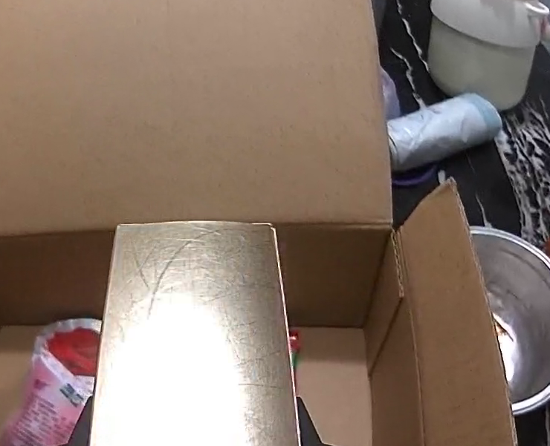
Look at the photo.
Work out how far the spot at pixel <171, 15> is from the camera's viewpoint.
It's about 7.3 in away.
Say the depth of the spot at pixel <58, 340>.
Somewhere near 9.3 in.
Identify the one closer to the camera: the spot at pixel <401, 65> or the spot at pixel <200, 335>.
Pretty sure it's the spot at pixel <200, 335>.
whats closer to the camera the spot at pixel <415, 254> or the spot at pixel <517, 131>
That would be the spot at pixel <415, 254>.
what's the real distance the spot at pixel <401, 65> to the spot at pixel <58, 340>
It's about 15.7 in.
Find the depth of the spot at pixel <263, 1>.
I'd estimate 7.2 in.
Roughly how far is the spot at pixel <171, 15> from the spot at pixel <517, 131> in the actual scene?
Estimated: 12.6 in.
